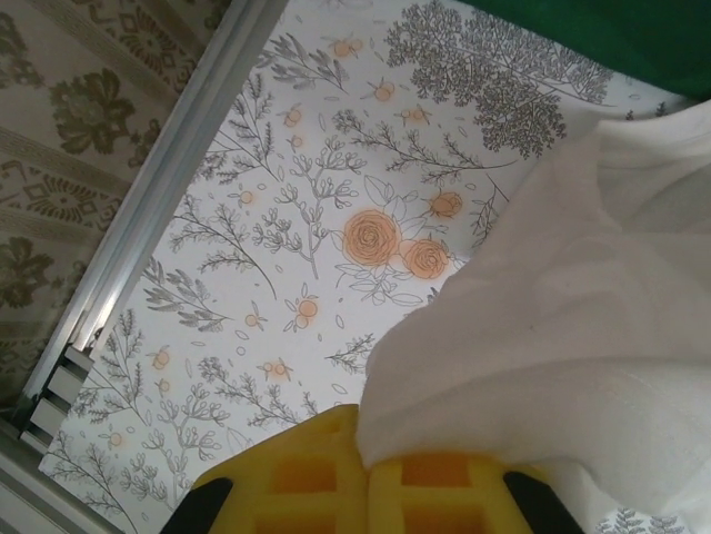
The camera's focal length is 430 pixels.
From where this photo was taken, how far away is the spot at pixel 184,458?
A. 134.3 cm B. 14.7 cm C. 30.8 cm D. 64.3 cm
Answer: C. 30.8 cm
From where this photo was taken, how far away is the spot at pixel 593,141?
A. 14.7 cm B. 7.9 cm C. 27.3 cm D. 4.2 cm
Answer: C. 27.3 cm
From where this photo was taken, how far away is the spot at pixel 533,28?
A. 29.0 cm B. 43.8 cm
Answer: A. 29.0 cm
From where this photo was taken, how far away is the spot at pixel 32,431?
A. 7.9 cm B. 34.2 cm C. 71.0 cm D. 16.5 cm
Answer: B. 34.2 cm
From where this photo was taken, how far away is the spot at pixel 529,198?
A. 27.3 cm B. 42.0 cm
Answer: A. 27.3 cm
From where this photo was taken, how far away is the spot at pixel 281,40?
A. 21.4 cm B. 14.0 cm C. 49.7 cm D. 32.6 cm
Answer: D. 32.6 cm
